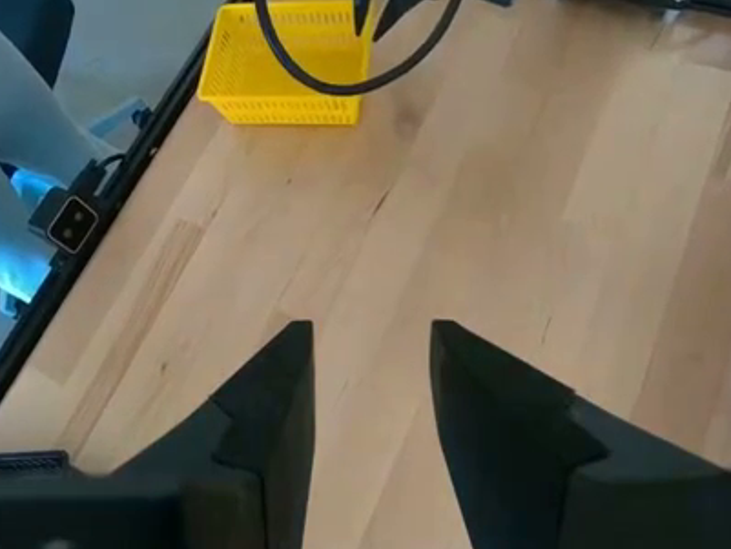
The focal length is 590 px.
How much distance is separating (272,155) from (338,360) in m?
0.210

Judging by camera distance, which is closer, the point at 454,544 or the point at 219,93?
the point at 454,544

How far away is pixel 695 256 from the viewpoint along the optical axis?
1.593 feet

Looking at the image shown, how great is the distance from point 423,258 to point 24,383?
0.367 meters

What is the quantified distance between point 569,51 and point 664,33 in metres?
0.086

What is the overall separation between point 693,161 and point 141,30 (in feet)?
4.988

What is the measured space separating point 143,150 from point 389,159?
245 millimetres

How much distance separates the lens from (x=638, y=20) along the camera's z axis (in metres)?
0.572

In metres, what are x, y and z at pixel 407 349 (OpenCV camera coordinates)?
(0.032, 0.059, 0.480)

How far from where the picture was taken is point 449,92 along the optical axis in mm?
567

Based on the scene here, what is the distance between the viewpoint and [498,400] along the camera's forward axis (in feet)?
0.261

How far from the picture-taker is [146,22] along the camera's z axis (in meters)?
1.595

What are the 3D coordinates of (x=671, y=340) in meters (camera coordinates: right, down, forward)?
(0.228, 0.049, 0.464)

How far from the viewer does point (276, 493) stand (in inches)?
2.58

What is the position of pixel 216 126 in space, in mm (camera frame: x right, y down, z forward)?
(-151, -149, 581)

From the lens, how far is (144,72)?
1530 millimetres

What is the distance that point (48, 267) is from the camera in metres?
0.555

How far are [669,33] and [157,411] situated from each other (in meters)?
0.571

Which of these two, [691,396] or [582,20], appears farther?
[582,20]

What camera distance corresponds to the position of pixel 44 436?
18.98 inches
